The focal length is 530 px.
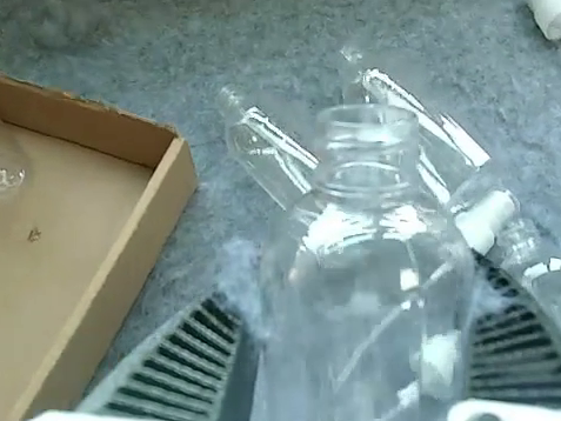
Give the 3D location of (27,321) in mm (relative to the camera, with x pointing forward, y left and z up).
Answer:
(266, 122, -53)

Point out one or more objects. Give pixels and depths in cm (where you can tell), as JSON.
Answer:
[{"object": "clear open-necked bottle", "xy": [365, 251]}, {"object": "cardboard box", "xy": [60, 264], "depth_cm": 28.2}]

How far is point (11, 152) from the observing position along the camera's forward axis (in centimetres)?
31.9

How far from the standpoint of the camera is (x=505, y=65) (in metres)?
0.35

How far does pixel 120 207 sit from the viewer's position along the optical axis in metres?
0.30

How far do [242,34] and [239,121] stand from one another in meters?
0.08

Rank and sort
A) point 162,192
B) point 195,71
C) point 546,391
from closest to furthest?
point 546,391 → point 162,192 → point 195,71

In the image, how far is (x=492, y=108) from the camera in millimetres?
329

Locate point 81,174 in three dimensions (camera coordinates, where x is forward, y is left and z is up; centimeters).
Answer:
(31.0, 11.3, 2.1)

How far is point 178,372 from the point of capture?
3.94 inches

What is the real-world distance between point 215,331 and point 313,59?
27.6 centimetres

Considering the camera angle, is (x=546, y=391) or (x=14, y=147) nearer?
(x=546, y=391)

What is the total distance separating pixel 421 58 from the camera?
0.35 m

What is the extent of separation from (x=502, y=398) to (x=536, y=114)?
0.28 metres

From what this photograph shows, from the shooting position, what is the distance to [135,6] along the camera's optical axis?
0.39 m

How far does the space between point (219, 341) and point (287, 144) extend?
0.21 meters

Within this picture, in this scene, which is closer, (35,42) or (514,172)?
(514,172)

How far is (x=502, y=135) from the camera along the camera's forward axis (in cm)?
31.8
